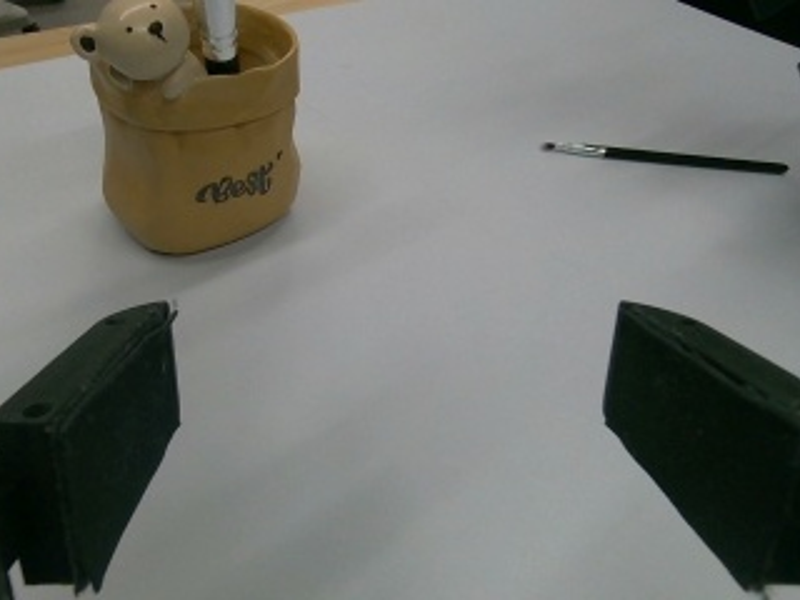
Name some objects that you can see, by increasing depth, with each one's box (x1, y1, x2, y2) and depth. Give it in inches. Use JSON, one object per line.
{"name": "brown bear pen holder", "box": [72, 5, 300, 255], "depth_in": 8.0}
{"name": "thin black paintbrush", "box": [542, 142, 788, 175], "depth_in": 12.5}

